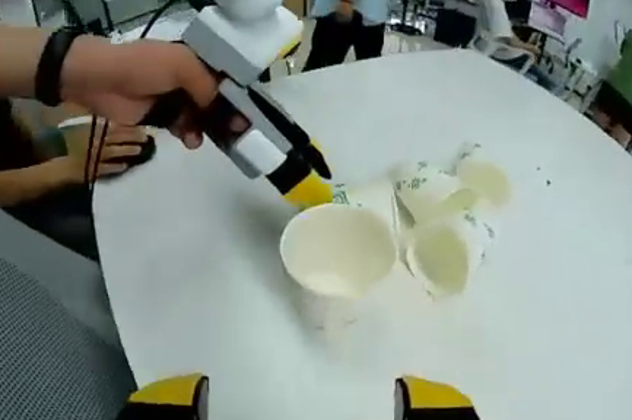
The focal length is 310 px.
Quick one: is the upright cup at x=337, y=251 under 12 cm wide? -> yes
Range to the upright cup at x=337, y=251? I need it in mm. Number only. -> 213
